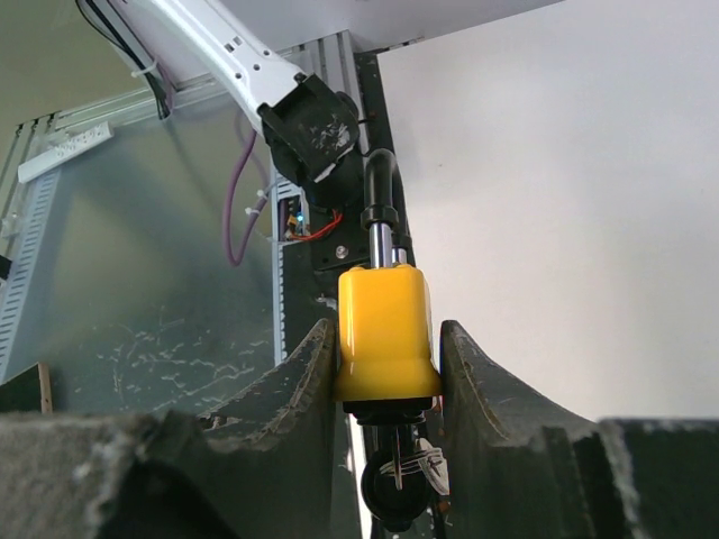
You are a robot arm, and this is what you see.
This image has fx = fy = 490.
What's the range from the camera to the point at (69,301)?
~24.0 in
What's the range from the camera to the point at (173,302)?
~22.1 in
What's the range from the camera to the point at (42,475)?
~1.3 in
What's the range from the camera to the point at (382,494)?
~5.0 in
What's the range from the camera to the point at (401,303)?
~4.7 in
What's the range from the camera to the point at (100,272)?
~24.3 in
